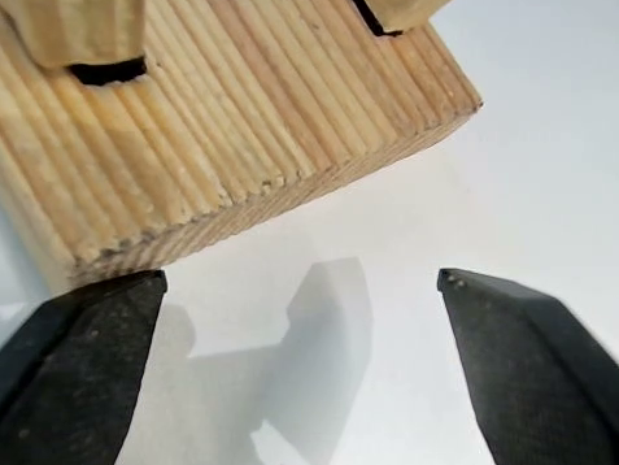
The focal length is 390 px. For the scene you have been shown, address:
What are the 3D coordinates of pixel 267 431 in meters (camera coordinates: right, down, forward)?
(-0.011, 0.054, 0.104)

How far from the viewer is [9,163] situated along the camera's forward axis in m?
0.07

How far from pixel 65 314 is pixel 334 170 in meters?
0.07

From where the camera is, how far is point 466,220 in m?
0.16

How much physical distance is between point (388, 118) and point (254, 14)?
47mm

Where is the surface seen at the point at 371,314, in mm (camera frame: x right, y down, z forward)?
(21, 28, 130)

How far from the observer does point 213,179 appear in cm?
8.8

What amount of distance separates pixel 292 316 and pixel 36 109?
0.08 m

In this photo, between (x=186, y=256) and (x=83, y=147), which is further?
(x=186, y=256)

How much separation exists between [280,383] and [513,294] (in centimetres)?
6.8

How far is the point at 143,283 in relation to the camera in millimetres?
84

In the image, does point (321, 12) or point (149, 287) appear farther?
point (321, 12)

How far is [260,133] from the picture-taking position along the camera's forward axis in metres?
0.10

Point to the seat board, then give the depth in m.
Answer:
(206, 92), 0.097 m

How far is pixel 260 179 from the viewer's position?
0.310 ft

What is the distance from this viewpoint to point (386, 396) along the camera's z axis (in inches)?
4.79

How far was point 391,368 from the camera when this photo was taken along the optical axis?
12.6 cm

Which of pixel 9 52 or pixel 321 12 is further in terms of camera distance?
pixel 321 12
